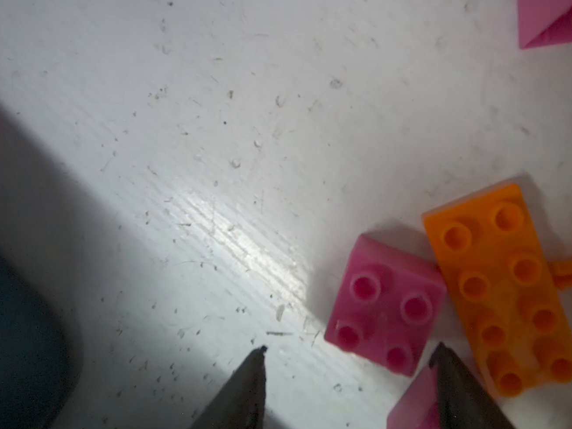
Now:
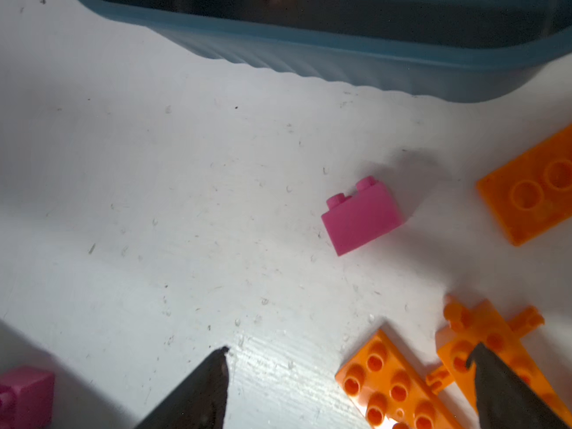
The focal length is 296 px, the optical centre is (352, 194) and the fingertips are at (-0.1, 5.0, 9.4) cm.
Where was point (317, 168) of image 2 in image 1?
out of view
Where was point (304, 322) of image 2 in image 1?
[391, 134]
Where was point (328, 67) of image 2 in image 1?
out of view
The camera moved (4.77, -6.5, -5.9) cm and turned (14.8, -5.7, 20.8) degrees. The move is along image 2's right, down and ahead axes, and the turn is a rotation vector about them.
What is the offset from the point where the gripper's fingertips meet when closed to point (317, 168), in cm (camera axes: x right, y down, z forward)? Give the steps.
In image 1: out of view, so can't triangulate
Depth by eye ≈ 16.8 cm
Right of the camera = (x - centre x) × depth / focal length = (317 - 352) × 16.8 / 296 = -2.0 cm
Down from the camera = (y - centre y) × depth / focal length = (168 - 194) × 16.8 / 296 = -1.5 cm
Offset = (right, down, depth) - fingertips = (-2.0, -1.5, 16.8) - (-0.1, 5.0, 9.4) = (-1.9, -6.5, 7.4) cm
Between the fingers? no
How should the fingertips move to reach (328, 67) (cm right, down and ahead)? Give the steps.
In image 1: out of view, so can't triangulate
Depth by eye ≈ 13.6 cm
Right of the camera ≈ -1.1 cm
Down from the camera ≈ -5.5 cm
Offset = (right, down, depth) - fingertips = (-1.1, -5.5, 13.6) - (-0.1, 5.0, 9.4) = (-1.0, -10.5, 4.2) cm
Between the fingers? no
